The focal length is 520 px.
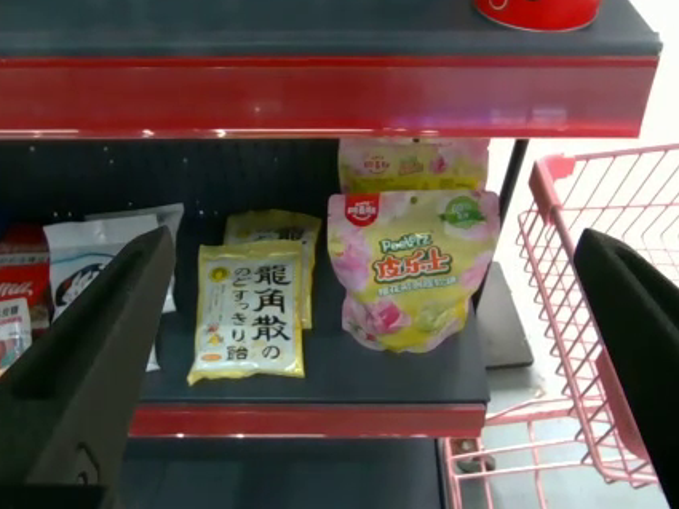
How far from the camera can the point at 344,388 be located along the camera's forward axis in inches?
23.96

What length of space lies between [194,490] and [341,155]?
62.2cm

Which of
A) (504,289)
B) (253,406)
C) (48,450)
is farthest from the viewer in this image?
(504,289)

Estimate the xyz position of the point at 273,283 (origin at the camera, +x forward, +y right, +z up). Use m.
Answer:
(0.653, -0.081, -0.036)

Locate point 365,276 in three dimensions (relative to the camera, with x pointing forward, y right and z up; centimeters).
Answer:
(56.5, 2.7, -2.4)

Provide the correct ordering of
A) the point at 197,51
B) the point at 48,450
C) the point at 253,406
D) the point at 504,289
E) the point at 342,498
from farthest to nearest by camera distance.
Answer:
1. the point at 504,289
2. the point at 342,498
3. the point at 253,406
4. the point at 197,51
5. the point at 48,450

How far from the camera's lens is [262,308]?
642mm

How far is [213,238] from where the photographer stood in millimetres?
713

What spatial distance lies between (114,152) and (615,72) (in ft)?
1.926

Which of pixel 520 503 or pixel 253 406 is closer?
pixel 253 406

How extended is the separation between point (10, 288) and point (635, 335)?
2.243ft

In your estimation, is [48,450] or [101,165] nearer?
[48,450]

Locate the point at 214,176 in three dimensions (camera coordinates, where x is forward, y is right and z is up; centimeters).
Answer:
(69.7, -16.5, 10.3)

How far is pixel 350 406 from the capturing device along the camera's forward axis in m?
0.600

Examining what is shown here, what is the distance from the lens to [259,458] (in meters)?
0.893

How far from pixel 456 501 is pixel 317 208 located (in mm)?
537

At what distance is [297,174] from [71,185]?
0.311 metres

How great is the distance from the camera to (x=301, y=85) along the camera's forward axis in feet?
0.899

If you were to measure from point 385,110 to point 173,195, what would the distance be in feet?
1.653

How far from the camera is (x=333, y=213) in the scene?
54.1 centimetres

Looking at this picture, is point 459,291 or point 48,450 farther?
point 459,291

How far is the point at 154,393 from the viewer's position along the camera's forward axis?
587 millimetres

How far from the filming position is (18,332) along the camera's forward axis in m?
0.592
